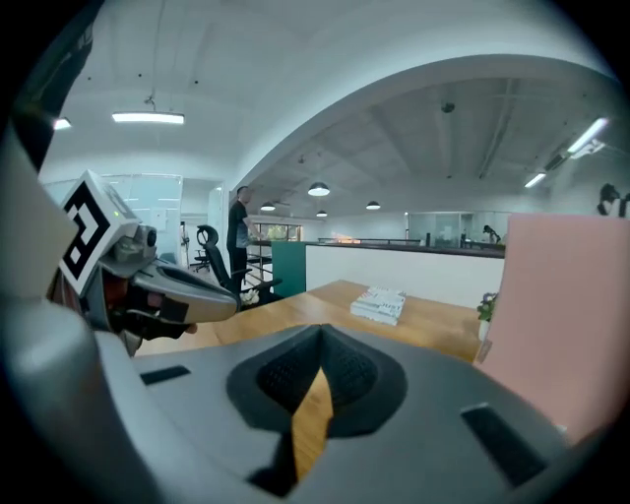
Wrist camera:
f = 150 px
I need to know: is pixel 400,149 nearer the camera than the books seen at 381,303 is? no
